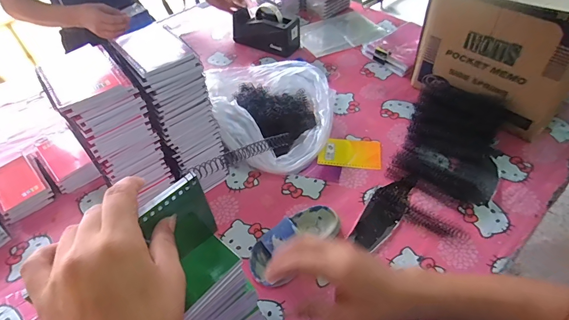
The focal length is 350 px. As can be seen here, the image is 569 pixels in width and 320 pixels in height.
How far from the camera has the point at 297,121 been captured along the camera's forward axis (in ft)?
2.59

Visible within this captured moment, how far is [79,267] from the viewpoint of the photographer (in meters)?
0.19

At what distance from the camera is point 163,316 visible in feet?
0.64

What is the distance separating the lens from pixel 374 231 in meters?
0.62

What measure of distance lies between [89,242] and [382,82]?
0.86 metres

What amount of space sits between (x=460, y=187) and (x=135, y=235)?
622 mm

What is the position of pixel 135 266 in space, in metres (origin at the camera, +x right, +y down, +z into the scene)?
(-0.082, 0.059, 0.193)

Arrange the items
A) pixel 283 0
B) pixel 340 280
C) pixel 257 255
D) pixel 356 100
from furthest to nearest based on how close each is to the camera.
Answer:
pixel 283 0 > pixel 356 100 > pixel 257 255 > pixel 340 280

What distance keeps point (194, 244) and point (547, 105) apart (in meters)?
0.72

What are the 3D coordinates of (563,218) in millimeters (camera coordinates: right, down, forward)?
(1267, 264, 1588)

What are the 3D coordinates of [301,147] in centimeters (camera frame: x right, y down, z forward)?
(3.4, -2.5, 71.4)

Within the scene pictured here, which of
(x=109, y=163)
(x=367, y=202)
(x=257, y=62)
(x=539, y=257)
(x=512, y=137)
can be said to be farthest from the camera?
(x=539, y=257)

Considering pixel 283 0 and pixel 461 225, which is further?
pixel 283 0

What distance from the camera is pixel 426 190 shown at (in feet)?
2.20

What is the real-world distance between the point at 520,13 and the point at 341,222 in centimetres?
49.3

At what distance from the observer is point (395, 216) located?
2.098 ft

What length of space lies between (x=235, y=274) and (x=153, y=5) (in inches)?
71.19

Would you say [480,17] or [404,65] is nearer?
[480,17]

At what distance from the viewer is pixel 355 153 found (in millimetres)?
751

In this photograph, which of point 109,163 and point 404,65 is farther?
point 404,65

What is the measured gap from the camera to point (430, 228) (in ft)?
2.03

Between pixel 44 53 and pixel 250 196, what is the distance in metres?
1.37

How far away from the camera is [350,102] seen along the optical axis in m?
0.86
